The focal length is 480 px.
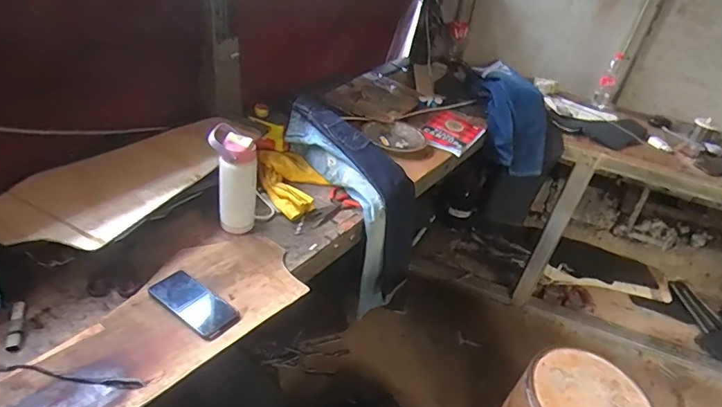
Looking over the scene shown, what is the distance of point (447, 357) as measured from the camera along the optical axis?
5.899ft

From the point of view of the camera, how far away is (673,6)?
5.969ft

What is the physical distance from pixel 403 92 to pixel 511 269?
40.39 inches

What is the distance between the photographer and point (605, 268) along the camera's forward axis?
226.1 centimetres

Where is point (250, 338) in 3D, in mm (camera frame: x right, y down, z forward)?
(-370, 452, 1617)

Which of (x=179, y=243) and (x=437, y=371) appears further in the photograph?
(x=437, y=371)

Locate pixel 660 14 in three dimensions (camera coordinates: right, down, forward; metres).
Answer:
(1.140, -0.719, 1.844)

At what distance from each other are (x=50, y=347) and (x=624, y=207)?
2.252m

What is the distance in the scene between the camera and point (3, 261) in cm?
79.1

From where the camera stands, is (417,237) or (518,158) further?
(417,237)

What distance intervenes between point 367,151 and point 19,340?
0.808m

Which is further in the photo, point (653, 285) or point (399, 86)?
point (653, 285)

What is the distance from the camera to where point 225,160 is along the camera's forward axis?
961mm

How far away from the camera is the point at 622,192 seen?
2194mm

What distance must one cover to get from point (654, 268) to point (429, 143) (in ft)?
5.007

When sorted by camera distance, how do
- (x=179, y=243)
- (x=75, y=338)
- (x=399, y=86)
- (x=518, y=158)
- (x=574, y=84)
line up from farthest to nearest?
1. (x=574, y=84)
2. (x=399, y=86)
3. (x=518, y=158)
4. (x=179, y=243)
5. (x=75, y=338)

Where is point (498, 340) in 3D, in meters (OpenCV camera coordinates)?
(0.531, 0.527, 1.865)

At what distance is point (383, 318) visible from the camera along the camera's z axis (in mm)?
1910

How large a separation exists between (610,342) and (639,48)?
46.45 inches

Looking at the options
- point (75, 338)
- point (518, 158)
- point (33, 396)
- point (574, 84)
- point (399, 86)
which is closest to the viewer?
point (33, 396)

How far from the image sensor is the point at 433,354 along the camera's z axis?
1.811 meters

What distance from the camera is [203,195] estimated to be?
40.65 inches

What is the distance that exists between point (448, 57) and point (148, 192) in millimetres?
1548
